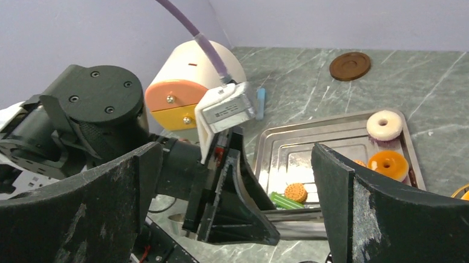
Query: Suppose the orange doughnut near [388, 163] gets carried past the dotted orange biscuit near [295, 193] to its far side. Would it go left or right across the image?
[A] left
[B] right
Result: [A]
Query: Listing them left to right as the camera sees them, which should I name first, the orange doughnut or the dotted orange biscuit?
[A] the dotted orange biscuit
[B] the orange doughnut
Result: [A]
